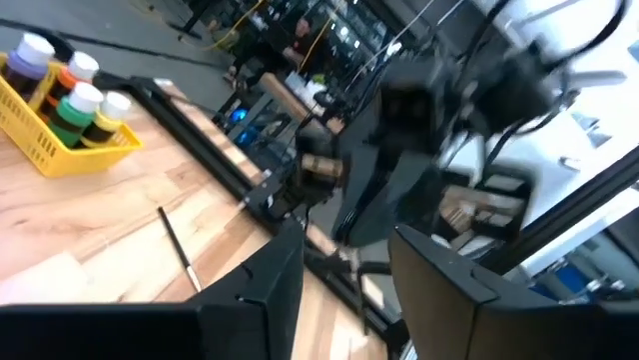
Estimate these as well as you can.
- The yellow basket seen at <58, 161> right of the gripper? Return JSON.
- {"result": false}
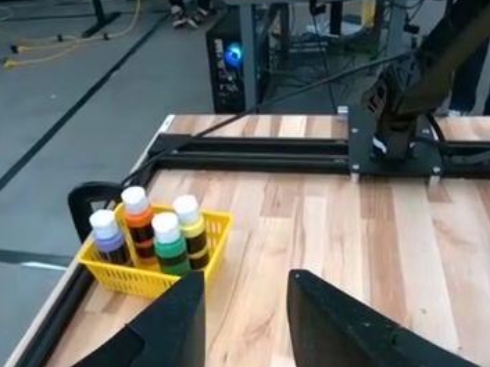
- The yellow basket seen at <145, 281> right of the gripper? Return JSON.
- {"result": false}
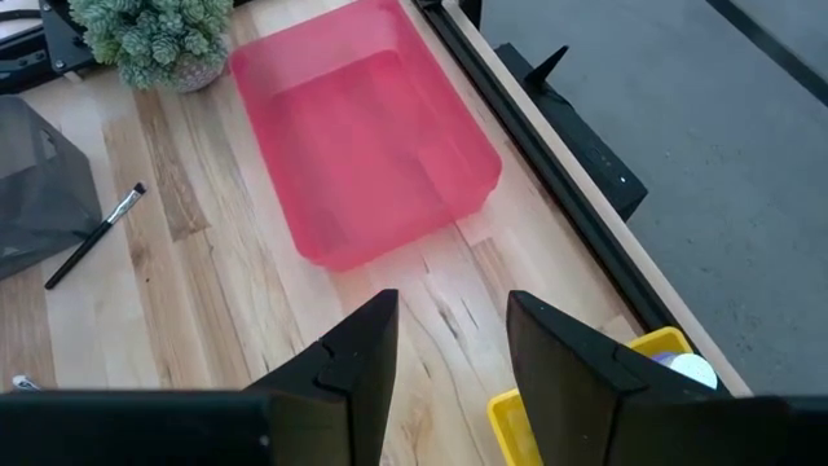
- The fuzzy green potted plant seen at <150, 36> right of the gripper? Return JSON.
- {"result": false}
